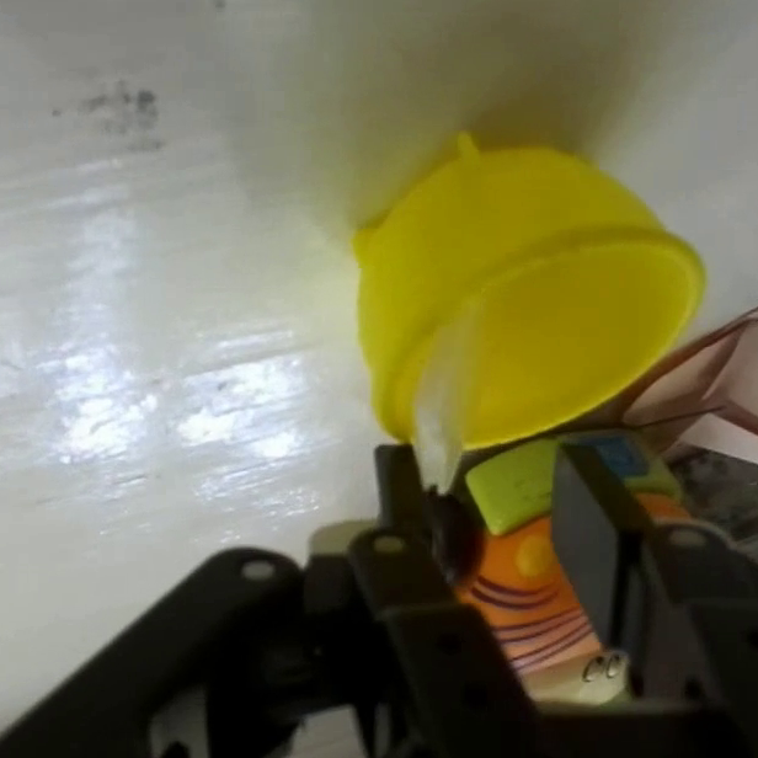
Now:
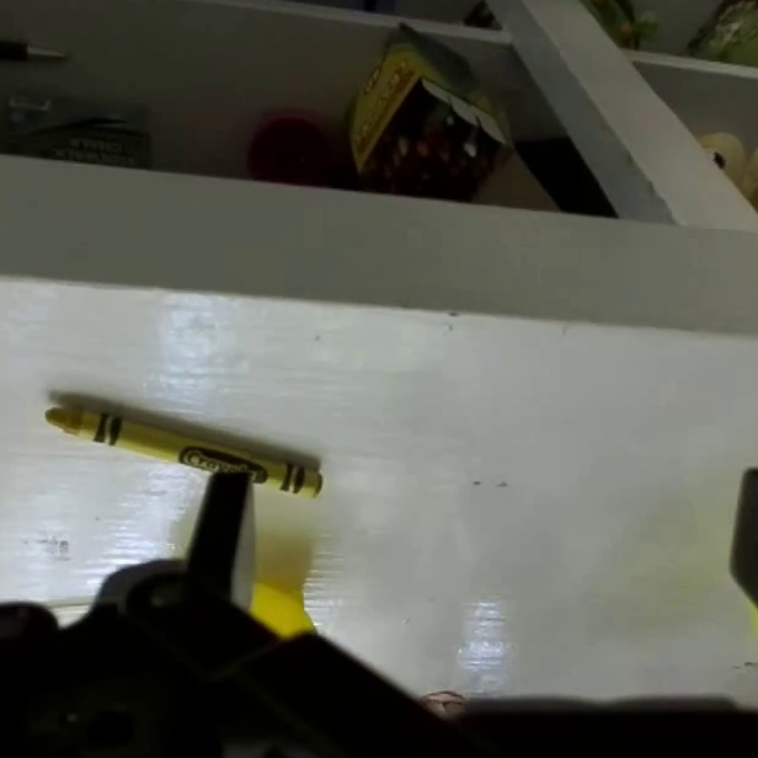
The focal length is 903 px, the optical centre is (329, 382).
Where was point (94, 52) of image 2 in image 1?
out of view
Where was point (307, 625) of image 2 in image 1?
[636, 221]
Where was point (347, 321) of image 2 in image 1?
out of view
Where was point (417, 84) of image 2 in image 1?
out of view
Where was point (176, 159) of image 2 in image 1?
out of view
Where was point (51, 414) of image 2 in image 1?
out of view
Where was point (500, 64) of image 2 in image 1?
out of view
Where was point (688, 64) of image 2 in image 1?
out of view
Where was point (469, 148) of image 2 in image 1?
out of view
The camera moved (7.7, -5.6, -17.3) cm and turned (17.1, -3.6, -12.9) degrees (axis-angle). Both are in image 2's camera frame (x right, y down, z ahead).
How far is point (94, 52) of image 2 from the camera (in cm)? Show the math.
Same point in image 1: out of view, so can't triangulate
Depth by eye ≈ 56.8 cm
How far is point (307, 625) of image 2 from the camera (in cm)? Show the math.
Same point in image 1: (636, 221)
Lens distortion: small
Without the rotation = (636, 221) rotated by (-17.1, 3.6, 12.9) degrees = (700, 571)
Shift in x = 700 − 307 = 393 px
Pixels from centre = 700 − 329 = 371 px
Depth = (focal length × move right − pixels from centre × move ahead) ÷ shift = (903 × 7.7 − 371 × (-17.3)) ÷ 393 = (6953.1 − (-6418.3)) ÷ 393 = 13371.4 ÷ 393 = 34.0 cm
